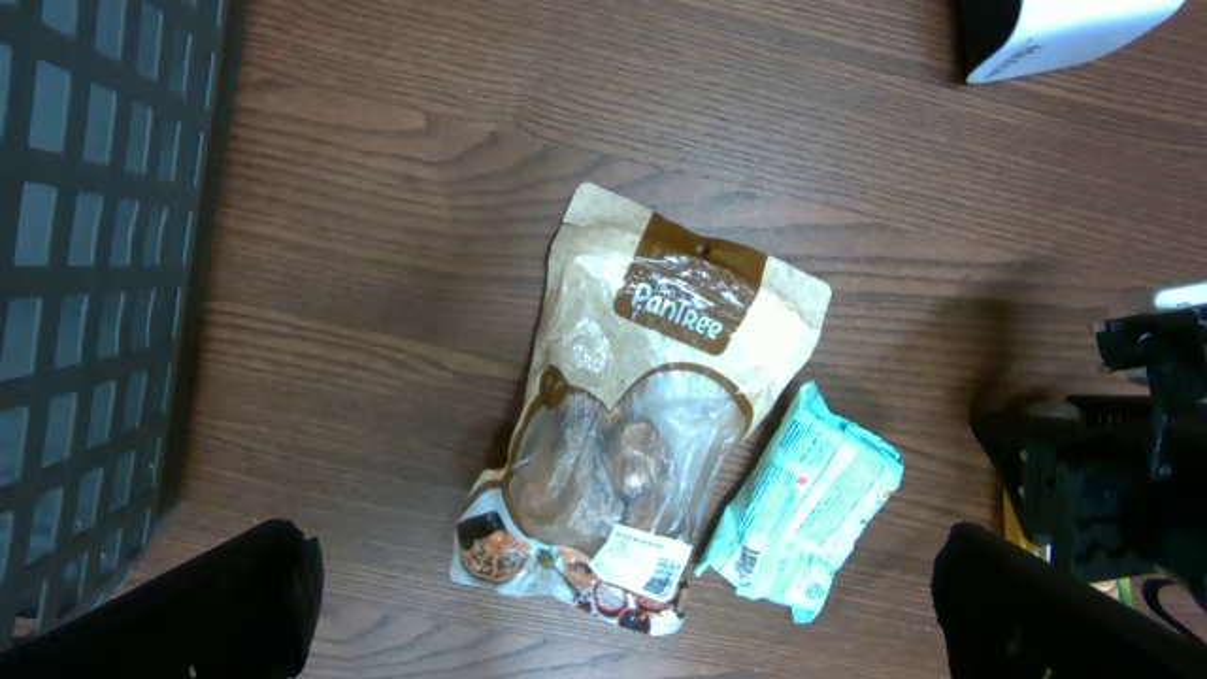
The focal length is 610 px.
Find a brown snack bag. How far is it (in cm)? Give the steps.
Location: (681, 317)
Edge pixels: (561, 599), (706, 238)
Span in pixels = √((706 − 561)² + (599 − 238)²) = 389 px
Real span ≈ 21.5 cm
Depth = focal length × real span / span in pixels = 610 × 21.5 / 389 = 33.7 cm
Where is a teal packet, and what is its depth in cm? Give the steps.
Location: (815, 491)
Edge pixels: (751, 596), (857, 425)
Span in pixels = √((857 − 751)² + (596 − 425)²) = 201 px
Real span ≈ 11.6 cm
Depth = focal length × real span / span in pixels = 610 × 11.6 / 201 = 35.2 cm
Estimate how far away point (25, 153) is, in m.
0.179
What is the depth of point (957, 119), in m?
0.355
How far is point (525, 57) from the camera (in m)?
0.334
